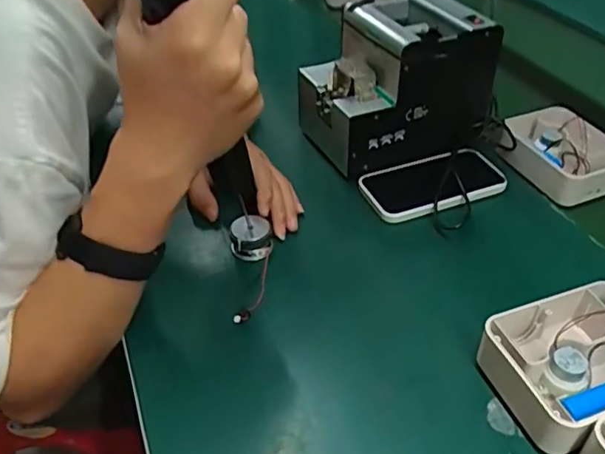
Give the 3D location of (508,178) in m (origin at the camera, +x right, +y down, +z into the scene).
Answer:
(0.221, -0.052, 0.611)

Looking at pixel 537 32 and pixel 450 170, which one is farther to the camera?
pixel 537 32

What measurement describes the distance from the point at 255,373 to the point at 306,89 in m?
0.34

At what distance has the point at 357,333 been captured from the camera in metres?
0.51

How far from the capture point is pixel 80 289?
41.7cm

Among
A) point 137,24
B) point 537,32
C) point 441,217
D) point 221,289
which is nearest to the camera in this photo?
point 137,24

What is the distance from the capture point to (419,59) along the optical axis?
0.57m

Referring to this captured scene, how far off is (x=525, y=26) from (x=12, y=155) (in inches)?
51.53

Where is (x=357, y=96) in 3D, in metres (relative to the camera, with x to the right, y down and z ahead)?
(0.057, -0.136, 0.603)

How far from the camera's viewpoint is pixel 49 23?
42.6cm

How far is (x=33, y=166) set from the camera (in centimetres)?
39.0

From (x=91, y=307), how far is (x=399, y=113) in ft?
1.15

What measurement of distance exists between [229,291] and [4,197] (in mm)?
200

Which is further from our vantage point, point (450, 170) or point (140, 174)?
point (450, 170)

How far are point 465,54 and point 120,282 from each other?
40.2 cm

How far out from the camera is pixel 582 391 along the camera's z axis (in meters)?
0.39

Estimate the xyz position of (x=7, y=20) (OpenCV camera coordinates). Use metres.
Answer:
(-0.207, -0.145, 0.422)

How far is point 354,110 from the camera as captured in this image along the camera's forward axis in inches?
23.30

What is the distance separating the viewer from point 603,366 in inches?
16.78

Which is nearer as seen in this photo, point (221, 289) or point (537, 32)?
point (221, 289)

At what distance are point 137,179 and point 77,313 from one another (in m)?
0.12

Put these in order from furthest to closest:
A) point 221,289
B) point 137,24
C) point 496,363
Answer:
1. point 221,289
2. point 496,363
3. point 137,24

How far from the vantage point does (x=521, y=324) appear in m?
0.44
